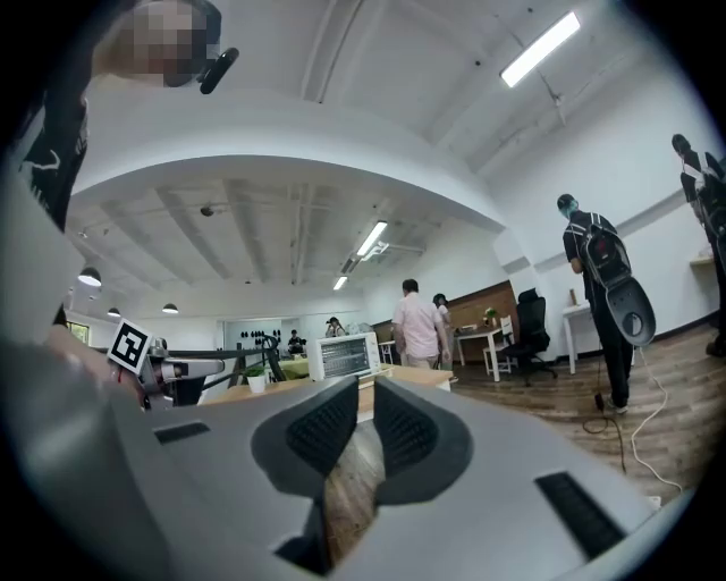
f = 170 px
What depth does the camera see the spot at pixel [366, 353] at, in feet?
3.6
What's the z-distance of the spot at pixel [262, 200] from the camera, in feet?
8.9
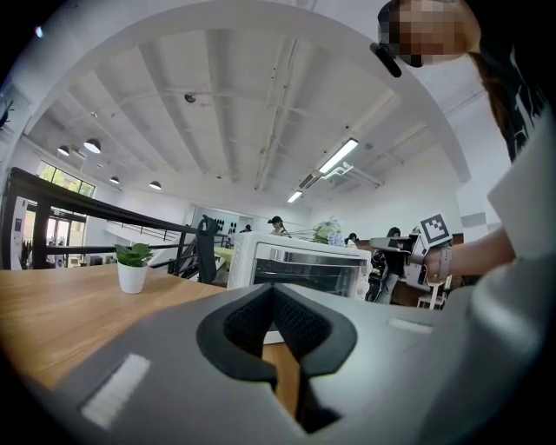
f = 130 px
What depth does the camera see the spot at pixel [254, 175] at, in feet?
17.4
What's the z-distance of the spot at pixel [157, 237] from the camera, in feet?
15.6
